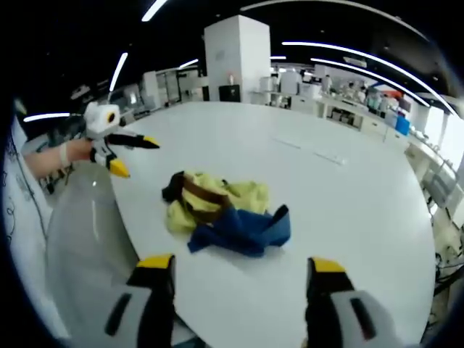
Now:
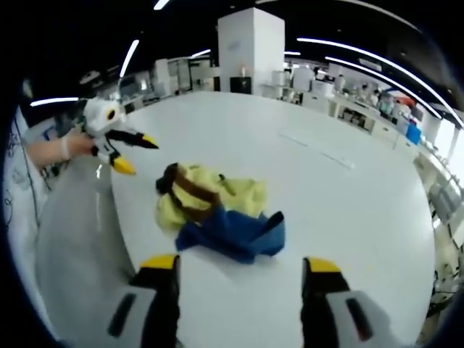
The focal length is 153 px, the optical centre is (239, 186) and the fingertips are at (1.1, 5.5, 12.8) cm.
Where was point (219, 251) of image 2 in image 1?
[230, 248]
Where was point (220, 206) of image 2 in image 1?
[230, 206]
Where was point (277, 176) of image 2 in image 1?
[275, 177]
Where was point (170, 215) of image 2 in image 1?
[181, 220]
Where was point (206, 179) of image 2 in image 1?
[211, 184]
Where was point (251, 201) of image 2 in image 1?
[256, 200]
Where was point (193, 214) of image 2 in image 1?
[203, 217]
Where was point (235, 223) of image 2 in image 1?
[245, 220]
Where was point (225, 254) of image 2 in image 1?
[236, 250]
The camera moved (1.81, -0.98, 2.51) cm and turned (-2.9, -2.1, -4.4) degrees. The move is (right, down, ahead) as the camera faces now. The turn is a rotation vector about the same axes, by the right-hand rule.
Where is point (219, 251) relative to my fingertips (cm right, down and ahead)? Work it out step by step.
Same point in image 1: (230, 248)
Lens distortion: small
With the camera's turn undone = (230, 248) rotated by (2.9, 2.1, 4.4) degrees = (231, 238)
Shift in y = 238 − 251 = -13 px
Pixels from centre = 238 − 186 = 52 px
Depth = (focal length × move down − pixels from centre × move ahead) / shift = (153 × (-0.98) − 52 × 2.51) / (-13) = (-149.94 − 130.52) / (-13) = -280.46 / (-13) = 21.6 cm
Right of the camera ≈ -3.0 cm
Down from the camera ≈ 9.8 cm
From the fingertips = (right, down, depth) − fingertips = (-3.0, 9.8, 21.6) − (1.1, 5.5, 12.8) = (-4.1, 4.3, 8.8) cm
Is that point where the fingertips would close? no
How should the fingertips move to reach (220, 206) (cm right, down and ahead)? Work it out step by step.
Same point in image 1: (230, 206)
Lens distortion: small
With the camera's turn undone = (230, 206) rotated by (2.9, 2.1, 4.4) degrees = (234, 198)
Shift in x = 234 − 220 = 14 px
Pixels from centre = 234 − 239 = -5 px
Depth = (focal length × move right − pixels from centre × move ahead) / shift = (153 × 1.81 − (-5) × 2.51) / 14 = (276.93 − (-12.55)) / 14 = 289.48 / 14 = 20.7 cm
Right of the camera = (x − centre x) × depth / focal length = (220 − 239) × 20.7 / 153 = -2.6 cm
Down from the camera = (y − centre y) × depth / focal length = (206 − 186) × 20.7 / 153 = 2.7 cm
From the fingertips = (right, down, depth) − fingertips = (-2.6, 2.7, 20.7) − (1.1, 5.5, 12.8) = (-3.7, -2.8, 7.9) cm
Is that point where the fingertips would close? no
